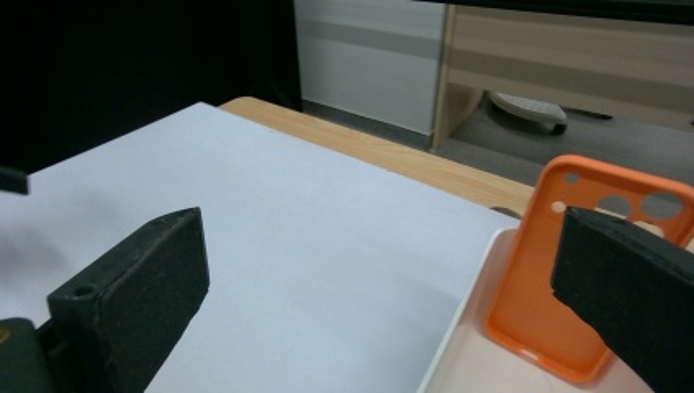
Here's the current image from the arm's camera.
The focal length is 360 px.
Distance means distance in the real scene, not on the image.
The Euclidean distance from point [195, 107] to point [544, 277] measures 61.2cm.
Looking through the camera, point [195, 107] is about 64.1cm away.
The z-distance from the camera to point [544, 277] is 23.5cm.
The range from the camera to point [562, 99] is 123.4cm.
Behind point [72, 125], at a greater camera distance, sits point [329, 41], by 64.8cm.
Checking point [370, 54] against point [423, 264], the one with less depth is point [423, 264].
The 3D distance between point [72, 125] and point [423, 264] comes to 109.3cm.
